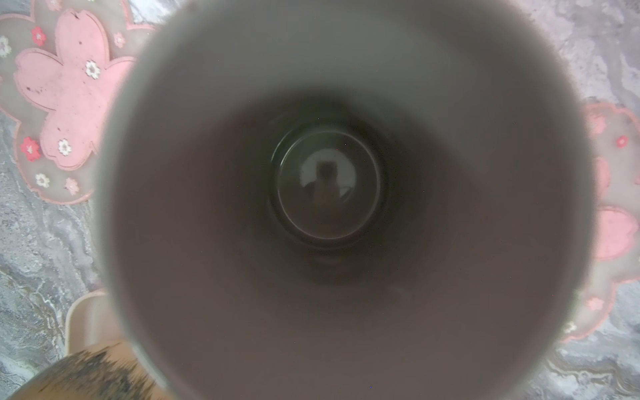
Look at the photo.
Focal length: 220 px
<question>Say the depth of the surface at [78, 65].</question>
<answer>15.2 cm</answer>
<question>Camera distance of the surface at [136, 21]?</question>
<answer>14.6 cm</answer>
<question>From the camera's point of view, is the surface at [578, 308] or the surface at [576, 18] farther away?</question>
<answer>the surface at [578, 308]</answer>
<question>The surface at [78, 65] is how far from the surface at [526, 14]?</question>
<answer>28.8 cm</answer>
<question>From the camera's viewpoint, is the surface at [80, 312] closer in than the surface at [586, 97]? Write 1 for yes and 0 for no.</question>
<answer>0</answer>
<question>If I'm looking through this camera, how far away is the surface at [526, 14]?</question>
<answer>13.4 cm</answer>
